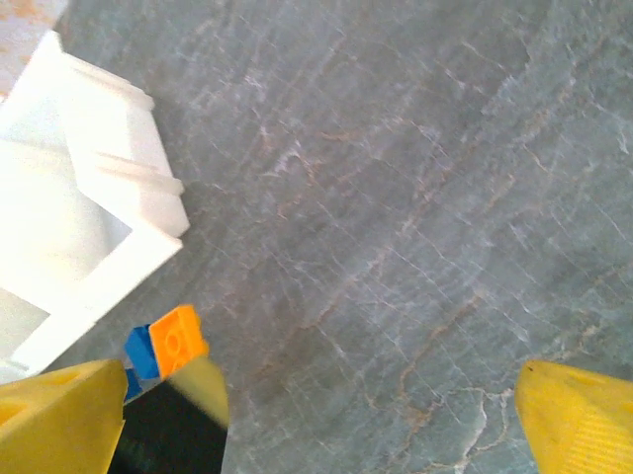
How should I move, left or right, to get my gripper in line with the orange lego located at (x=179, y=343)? left
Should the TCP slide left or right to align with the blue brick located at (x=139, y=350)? left
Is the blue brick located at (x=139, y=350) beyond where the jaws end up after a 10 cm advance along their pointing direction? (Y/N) Y.
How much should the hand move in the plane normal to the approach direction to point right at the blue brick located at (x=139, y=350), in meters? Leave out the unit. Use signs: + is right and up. (-0.124, -0.114)
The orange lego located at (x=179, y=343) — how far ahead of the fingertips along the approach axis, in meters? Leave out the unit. 0.091
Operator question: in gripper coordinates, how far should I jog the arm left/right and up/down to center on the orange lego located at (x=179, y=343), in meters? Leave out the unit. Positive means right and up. (-0.076, -0.070)
